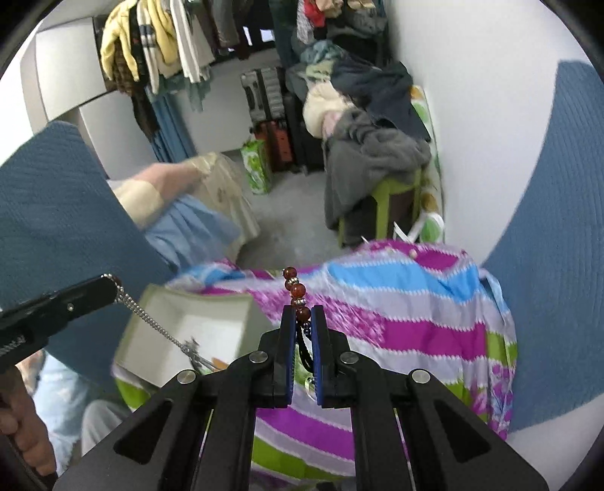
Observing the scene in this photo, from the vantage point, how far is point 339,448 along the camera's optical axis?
0.243 meters

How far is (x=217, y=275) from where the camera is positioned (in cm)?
52.7

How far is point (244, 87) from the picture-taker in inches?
49.81

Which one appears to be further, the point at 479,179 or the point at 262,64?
the point at 262,64

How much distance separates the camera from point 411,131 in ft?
2.342

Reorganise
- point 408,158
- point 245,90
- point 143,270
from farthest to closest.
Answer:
1. point 245,90
2. point 408,158
3. point 143,270

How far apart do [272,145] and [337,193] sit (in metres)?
1.027

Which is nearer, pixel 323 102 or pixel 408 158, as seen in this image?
pixel 408 158

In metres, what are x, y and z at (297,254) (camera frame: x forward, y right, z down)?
(1.133, -0.015, 0.012)

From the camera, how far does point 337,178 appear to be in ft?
2.589

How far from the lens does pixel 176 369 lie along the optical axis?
0.372 m

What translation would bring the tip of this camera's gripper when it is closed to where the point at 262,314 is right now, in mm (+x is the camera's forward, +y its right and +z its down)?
(241, -64, 65)

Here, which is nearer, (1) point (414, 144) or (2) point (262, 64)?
(1) point (414, 144)

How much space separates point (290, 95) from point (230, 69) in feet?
2.977

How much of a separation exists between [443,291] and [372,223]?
0.647m

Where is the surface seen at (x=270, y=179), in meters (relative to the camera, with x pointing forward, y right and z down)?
(1.627, -0.217, -0.529)

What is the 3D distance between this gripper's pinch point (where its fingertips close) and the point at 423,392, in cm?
8.3

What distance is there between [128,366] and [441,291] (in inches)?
24.10

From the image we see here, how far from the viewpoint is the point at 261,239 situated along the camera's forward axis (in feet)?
4.123

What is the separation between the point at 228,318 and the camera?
0.419 m

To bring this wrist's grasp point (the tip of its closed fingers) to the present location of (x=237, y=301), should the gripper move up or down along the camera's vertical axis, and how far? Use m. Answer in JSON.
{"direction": "down", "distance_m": 0.040}

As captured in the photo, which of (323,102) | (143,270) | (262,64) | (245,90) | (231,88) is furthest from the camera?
(231,88)

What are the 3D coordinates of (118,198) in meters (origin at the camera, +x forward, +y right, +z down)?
(0.450, -0.467, -0.138)

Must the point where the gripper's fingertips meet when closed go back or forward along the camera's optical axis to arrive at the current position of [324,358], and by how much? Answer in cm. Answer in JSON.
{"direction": "back", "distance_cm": 5.0}

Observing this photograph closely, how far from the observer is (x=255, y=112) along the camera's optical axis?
1402 millimetres

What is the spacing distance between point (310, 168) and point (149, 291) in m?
1.507

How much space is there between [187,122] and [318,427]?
8.998 feet
